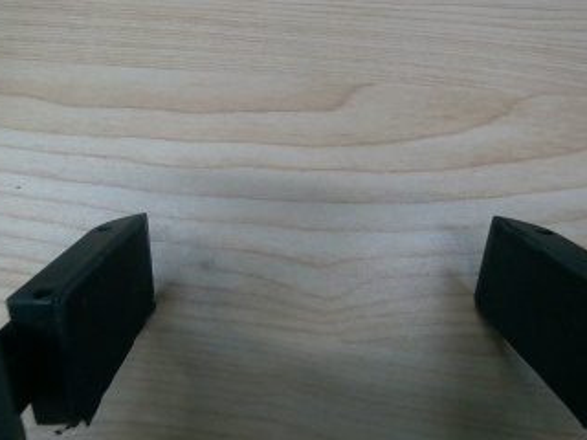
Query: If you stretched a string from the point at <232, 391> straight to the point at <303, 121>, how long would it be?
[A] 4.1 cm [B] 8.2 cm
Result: B
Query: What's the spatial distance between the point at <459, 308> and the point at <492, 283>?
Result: 1.7 cm
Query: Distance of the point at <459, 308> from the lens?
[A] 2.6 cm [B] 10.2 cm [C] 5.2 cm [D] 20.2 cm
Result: B
